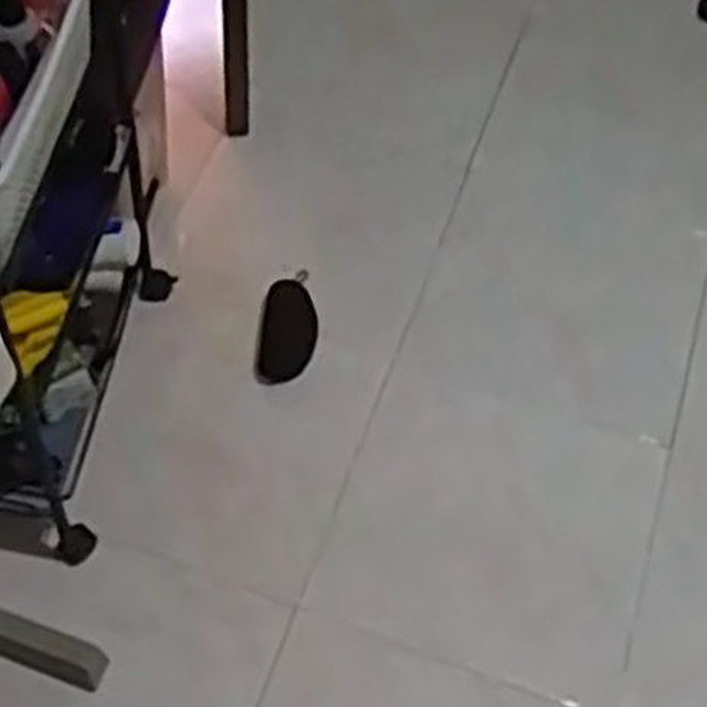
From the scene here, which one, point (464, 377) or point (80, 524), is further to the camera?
point (464, 377)

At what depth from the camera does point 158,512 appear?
1488 millimetres

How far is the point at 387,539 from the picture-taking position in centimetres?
152.4

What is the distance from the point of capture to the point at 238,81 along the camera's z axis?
178.1 centimetres

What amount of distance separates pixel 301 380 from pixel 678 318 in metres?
0.550

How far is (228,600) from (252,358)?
34.2 centimetres

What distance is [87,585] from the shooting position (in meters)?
1.419

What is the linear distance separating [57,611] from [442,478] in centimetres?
52.7

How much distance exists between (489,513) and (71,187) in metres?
0.692

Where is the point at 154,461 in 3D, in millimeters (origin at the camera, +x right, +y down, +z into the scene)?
(-260, 142, 1514)

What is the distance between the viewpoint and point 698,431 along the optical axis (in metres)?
1.756

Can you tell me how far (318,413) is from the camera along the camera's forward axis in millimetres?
1593

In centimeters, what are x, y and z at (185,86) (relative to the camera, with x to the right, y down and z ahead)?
(-29.5, -46.9, 202.4)

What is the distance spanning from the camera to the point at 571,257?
1738 millimetres

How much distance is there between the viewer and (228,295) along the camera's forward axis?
1666 millimetres

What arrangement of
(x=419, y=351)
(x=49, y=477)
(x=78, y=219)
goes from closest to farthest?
(x=78, y=219)
(x=49, y=477)
(x=419, y=351)

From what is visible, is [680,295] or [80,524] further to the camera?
[680,295]

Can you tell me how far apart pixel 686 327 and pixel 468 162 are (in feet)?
1.508

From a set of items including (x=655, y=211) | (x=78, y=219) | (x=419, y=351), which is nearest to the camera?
(x=78, y=219)

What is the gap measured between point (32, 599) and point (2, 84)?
2.138 ft

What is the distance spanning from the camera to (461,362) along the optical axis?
1626 millimetres

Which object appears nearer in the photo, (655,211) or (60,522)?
(60,522)

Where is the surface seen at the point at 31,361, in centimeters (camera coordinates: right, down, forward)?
(-35.1, 0.8, 125.2)
